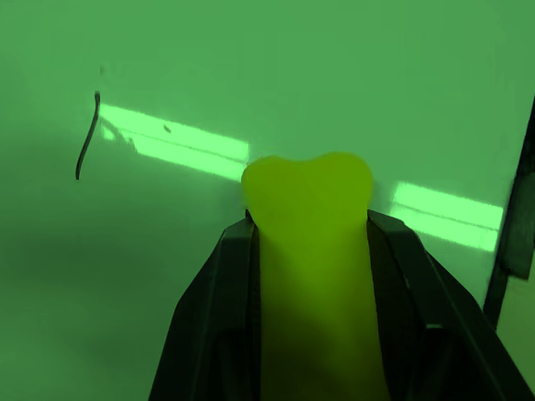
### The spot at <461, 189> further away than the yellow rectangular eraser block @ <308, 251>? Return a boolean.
true

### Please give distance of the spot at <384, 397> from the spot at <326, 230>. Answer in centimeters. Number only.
3.7

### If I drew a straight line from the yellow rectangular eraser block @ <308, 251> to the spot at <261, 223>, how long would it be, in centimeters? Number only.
1.3

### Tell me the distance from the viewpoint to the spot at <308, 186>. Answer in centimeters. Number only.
9.3

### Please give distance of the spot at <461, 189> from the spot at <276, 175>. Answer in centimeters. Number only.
6.0

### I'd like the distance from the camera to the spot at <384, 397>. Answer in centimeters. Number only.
7.5

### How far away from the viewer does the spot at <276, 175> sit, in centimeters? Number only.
9.5

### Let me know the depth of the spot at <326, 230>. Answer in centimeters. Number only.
8.9

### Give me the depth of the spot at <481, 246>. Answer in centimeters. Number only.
10.9

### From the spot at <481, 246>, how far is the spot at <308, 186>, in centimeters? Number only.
5.9

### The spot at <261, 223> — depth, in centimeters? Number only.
8.9

